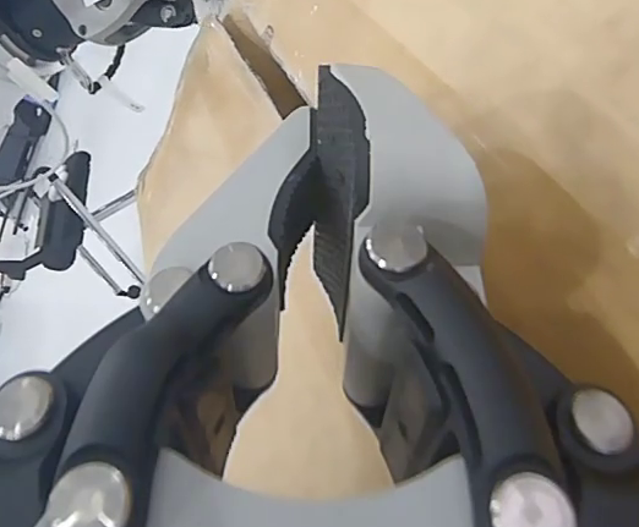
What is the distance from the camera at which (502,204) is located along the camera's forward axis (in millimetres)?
116

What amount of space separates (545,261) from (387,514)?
0.06 meters

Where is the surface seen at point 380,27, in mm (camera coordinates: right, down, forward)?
(15, -61, 147)

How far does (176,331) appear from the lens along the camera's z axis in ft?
0.26

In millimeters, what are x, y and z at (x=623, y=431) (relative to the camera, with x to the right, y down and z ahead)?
(35, 19, 73)

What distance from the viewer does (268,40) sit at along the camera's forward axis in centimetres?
19.6

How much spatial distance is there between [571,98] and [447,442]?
0.06 m

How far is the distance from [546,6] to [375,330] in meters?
0.07

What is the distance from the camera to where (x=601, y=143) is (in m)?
0.10

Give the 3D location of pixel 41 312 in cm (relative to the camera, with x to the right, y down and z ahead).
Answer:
(-174.4, 29.9, 382.7)

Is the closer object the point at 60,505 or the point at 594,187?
the point at 60,505

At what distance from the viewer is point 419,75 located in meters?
0.14

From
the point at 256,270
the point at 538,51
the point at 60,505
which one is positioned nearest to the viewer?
the point at 60,505

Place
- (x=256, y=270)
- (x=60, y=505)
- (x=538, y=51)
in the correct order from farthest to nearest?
(x=538, y=51)
(x=256, y=270)
(x=60, y=505)

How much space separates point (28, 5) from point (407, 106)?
0.901ft

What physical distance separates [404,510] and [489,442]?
0.01 meters

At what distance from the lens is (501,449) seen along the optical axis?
0.222ft

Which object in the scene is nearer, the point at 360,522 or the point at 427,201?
the point at 360,522

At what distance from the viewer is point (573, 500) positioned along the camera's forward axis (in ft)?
0.23

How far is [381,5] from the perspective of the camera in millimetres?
147

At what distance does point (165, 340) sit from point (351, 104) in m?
0.05

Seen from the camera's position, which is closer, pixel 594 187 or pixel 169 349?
pixel 169 349

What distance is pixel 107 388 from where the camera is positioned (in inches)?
2.90
